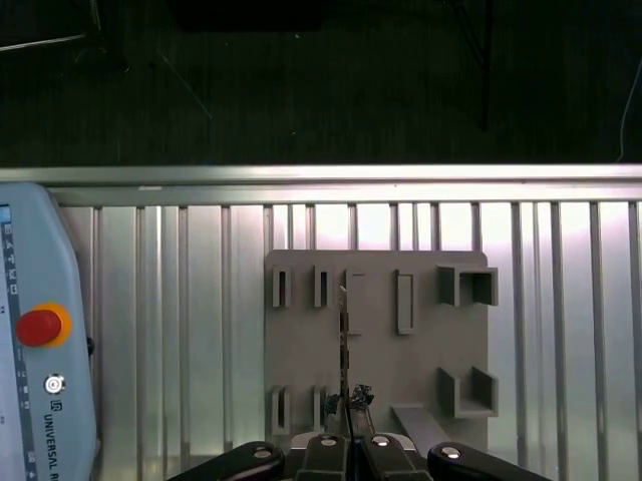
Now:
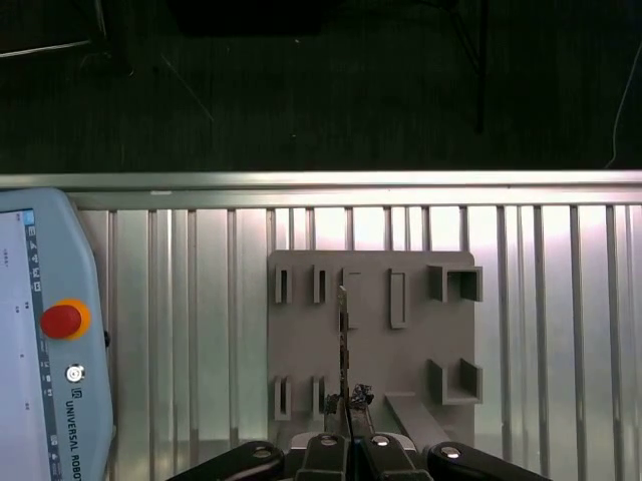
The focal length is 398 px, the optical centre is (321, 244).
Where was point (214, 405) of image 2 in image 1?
[206, 417]
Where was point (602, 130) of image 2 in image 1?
[609, 128]
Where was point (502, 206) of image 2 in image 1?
[516, 203]
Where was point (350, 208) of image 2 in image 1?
[354, 205]
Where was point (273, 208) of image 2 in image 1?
[270, 205]
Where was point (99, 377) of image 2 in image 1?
[81, 387]
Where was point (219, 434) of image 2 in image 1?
[212, 449]
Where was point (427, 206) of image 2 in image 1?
[437, 203]
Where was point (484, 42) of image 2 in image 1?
[488, 37]
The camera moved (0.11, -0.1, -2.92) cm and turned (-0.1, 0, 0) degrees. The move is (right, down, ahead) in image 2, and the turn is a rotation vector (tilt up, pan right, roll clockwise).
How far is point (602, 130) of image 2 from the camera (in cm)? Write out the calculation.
In image 1: (609, 128)
Lens distortion: small
With the camera's turn undone = (609, 128) rotated by (0.1, 0, 0) degrees = (609, 127)
Shift in x = 609 - 602 = 7 px, too small to triangulate
Depth ~ 124.6 cm
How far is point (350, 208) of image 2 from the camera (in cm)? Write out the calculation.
In image 1: (354, 205)
Lens distortion: small
With the camera's turn undone = (354, 205) rotated by (0.1, 0, 0) degrees = (354, 204)
Shift in x = 354 - 350 = 4 px, too small to triangulate
Depth ~ 40.9 cm
